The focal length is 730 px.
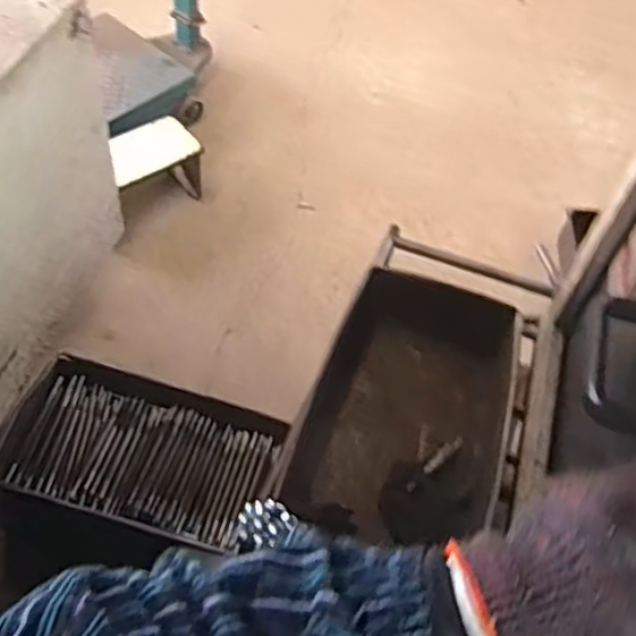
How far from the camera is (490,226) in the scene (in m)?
2.356

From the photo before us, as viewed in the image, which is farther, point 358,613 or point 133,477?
point 133,477

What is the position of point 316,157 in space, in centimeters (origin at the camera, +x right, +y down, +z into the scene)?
(-0.6, -57.4, 254.4)

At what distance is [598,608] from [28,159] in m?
0.759

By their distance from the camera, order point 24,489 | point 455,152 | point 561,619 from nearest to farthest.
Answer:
point 561,619 < point 24,489 < point 455,152

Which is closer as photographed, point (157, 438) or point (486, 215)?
point (157, 438)

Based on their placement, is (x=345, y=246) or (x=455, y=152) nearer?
(x=345, y=246)

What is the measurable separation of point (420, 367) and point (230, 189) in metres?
1.328

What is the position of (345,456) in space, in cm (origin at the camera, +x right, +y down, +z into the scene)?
(3.9, 20.2, 109.6)

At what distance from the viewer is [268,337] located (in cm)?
203.6

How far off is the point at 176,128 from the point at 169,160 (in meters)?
0.100

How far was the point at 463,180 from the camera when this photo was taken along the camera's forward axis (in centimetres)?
249.2

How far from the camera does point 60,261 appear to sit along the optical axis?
100.1cm

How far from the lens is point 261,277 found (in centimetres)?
216.8

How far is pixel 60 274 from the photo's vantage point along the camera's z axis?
1017mm

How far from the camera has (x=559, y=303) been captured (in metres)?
1.025

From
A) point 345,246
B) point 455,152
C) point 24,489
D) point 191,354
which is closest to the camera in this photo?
point 24,489

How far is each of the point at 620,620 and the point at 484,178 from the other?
2.285 m

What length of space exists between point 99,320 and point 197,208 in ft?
1.649

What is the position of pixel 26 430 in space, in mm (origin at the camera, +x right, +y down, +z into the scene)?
(-651, 247, 1632)

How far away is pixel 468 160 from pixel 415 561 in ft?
7.645

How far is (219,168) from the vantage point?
2.410m

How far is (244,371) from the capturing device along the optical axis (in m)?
1.958
